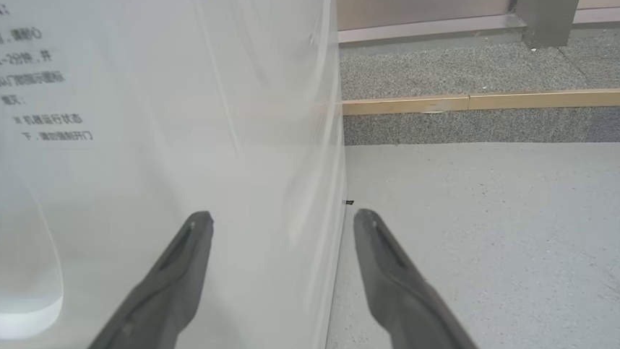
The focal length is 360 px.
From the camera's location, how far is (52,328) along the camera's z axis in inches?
8.99

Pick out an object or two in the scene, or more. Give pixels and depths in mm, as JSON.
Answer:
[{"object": "tan strip", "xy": [545, 100], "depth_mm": 752}, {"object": "darker grey stone step", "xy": [473, 66], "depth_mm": 873}]

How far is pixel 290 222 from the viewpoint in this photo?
0.285 metres

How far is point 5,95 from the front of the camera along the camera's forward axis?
0.109m

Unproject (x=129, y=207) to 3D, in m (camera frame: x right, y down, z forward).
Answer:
(-0.071, 0.013, 0.134)

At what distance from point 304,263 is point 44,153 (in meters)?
0.250

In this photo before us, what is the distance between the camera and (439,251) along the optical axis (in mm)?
607

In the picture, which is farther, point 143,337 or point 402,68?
point 402,68

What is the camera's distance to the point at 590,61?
0.828 m

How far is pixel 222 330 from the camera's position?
0.664ft

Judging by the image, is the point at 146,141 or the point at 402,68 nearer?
the point at 146,141

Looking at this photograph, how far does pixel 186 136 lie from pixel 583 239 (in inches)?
26.89

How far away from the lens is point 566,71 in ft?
2.654

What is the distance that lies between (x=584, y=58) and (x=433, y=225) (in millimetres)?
574

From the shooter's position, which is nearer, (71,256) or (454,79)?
(71,256)

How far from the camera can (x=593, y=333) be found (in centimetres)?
47.8

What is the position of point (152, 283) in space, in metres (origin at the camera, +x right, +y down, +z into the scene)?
(-0.035, 0.024, 0.077)

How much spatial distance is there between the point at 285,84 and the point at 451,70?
0.735 meters
